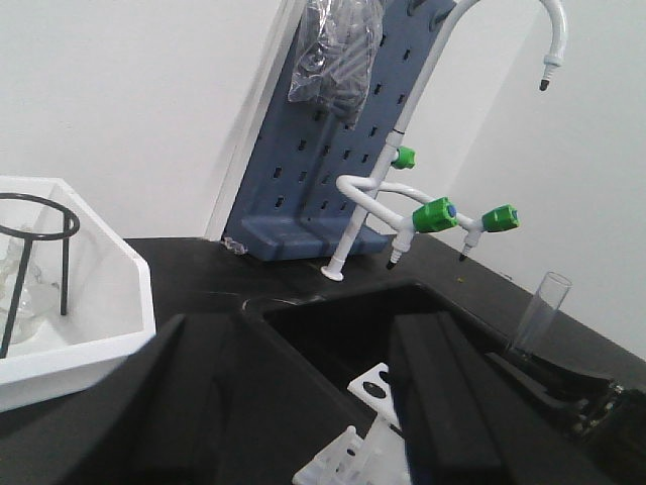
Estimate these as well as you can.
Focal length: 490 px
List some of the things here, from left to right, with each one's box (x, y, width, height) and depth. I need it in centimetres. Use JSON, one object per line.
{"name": "black ring stand", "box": [0, 193, 80, 166], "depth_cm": 45.3}
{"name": "white plastic tray", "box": [0, 177, 155, 235], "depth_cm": 45.9}
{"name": "blue pegboard drying rack", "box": [224, 0, 230, 261], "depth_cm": 91.6}
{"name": "clear plastic bag", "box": [288, 0, 97, 126], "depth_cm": 73.1}
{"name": "white lab faucet", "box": [321, 0, 246, 281], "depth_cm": 83.0}
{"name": "white lab faucet", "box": [336, 175, 183, 94], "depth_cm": 63.7}

